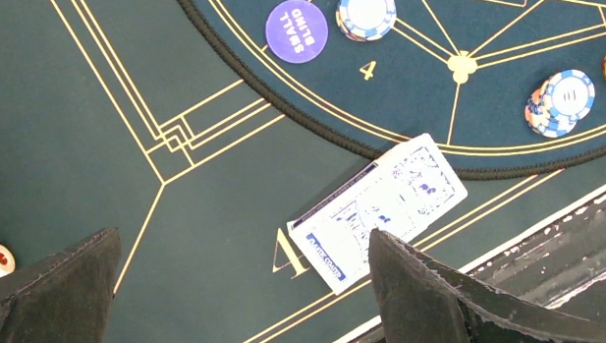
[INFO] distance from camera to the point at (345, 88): 334 mm
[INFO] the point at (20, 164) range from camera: 305 mm
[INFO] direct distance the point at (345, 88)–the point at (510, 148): 149 mm
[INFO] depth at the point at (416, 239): 366 mm
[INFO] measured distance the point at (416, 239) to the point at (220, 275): 168 mm
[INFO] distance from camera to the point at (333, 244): 334 mm
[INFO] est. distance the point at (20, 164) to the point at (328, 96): 245 mm
